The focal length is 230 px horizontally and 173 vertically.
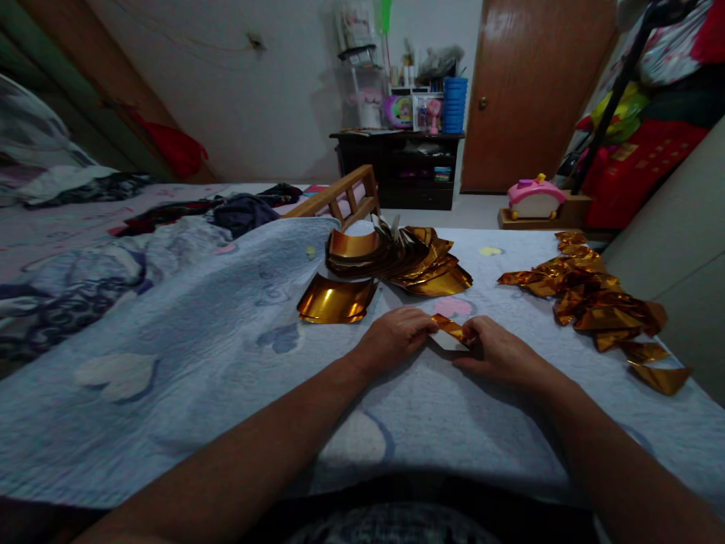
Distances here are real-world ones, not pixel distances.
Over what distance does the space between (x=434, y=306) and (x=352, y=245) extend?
22.9 centimetres

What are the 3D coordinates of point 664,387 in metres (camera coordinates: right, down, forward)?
(0.376, 0.198, 0.211)

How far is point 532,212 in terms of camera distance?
95.9cm

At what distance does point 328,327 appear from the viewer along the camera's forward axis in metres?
0.416

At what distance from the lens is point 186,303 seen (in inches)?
16.49

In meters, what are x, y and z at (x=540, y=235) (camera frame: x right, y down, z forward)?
(0.474, -0.130, 0.528)

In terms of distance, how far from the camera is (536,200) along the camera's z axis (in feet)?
3.026

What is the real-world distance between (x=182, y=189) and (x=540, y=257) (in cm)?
176.0

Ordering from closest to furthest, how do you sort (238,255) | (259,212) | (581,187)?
1. (238,255)
2. (259,212)
3. (581,187)

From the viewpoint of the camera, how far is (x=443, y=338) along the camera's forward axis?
32.4cm

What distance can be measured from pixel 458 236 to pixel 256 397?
58.6 cm

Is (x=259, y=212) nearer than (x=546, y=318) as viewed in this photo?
No

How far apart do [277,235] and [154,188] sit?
55.65 inches

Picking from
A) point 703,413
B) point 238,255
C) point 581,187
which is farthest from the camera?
point 581,187

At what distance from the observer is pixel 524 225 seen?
98.0cm

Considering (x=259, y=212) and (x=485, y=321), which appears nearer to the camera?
(x=485, y=321)

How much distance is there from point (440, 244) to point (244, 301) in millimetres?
417

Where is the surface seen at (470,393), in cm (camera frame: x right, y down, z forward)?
(13.6, 20.4, 27.4)

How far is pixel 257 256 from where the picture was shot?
1.741 feet

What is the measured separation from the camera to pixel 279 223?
0.593m

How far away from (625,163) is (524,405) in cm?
118.1

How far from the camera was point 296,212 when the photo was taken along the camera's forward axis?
67.0 centimetres

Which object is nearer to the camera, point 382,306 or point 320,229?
point 382,306
